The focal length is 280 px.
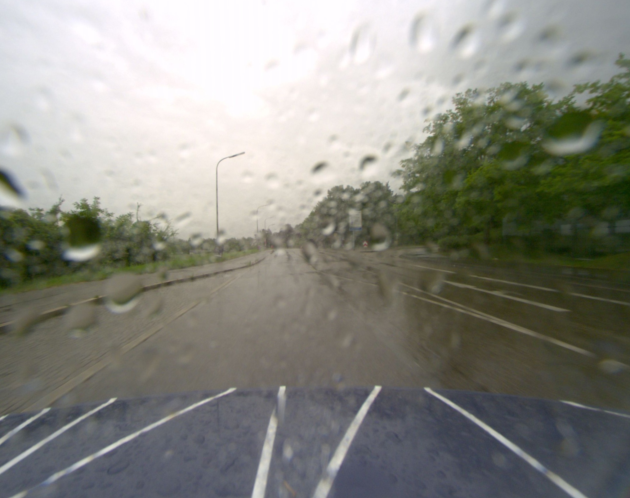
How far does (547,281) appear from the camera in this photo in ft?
33.1

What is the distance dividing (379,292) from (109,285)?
10.1m

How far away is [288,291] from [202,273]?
768 centimetres

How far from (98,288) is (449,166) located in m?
25.4

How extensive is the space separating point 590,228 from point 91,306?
31.5 m

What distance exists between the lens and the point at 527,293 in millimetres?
19556

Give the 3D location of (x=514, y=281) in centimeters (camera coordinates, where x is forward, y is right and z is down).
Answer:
(1004, 635, 106)

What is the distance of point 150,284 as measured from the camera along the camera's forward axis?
10761mm

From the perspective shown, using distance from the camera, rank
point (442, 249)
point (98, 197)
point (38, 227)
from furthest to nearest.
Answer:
point (442, 249)
point (98, 197)
point (38, 227)

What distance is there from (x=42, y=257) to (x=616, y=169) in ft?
80.0

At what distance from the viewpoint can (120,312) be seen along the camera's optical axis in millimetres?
6960

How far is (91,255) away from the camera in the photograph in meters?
15.0

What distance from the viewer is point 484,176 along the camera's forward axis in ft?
56.1

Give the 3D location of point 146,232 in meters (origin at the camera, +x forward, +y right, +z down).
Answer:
(18.92, -12.17, -1.16)

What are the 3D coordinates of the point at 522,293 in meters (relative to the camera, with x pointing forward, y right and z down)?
(19.79, 12.98, 2.84)

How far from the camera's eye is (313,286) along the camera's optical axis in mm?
9596

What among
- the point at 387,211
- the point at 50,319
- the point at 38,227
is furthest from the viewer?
the point at 387,211

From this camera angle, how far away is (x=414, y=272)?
42.1 feet

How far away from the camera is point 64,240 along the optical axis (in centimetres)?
1307

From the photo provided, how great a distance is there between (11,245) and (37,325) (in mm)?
8588

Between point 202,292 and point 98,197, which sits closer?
point 202,292

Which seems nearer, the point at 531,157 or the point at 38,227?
the point at 38,227
